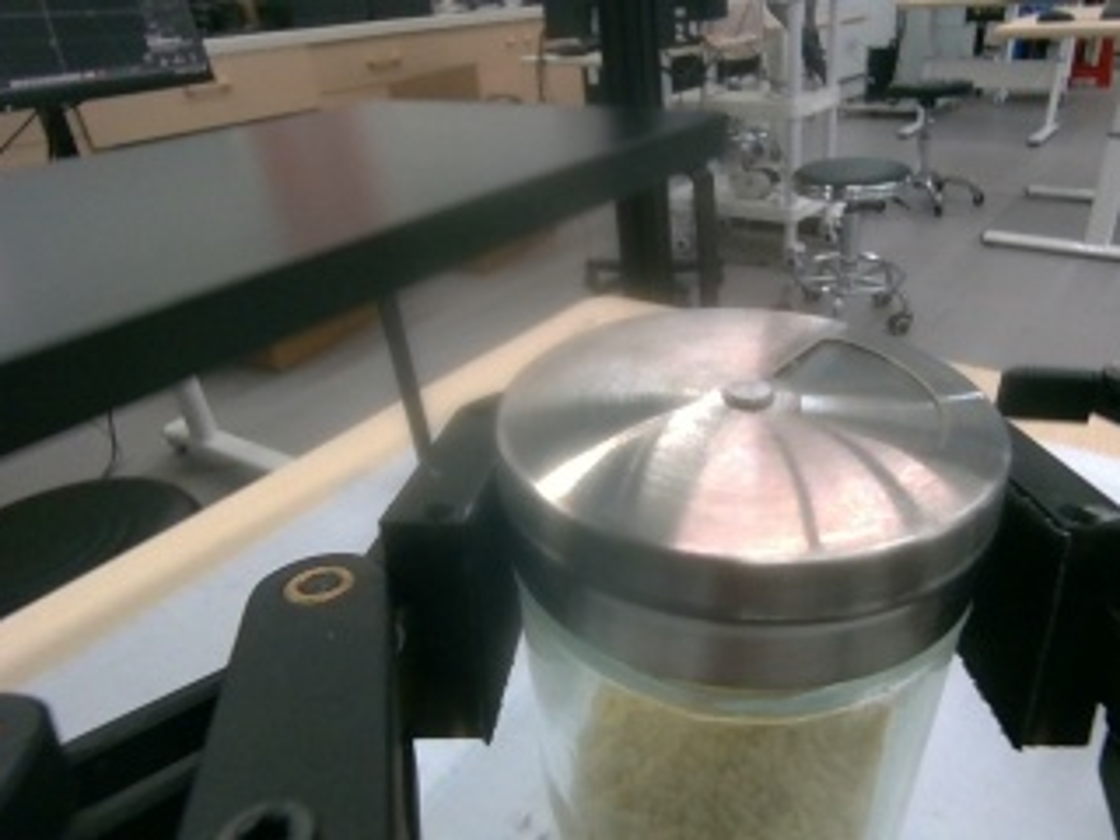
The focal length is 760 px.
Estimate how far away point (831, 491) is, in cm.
6.9
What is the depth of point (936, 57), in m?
4.607
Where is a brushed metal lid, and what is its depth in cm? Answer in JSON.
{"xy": [754, 460], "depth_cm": 7.3}
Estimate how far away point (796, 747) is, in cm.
7.2
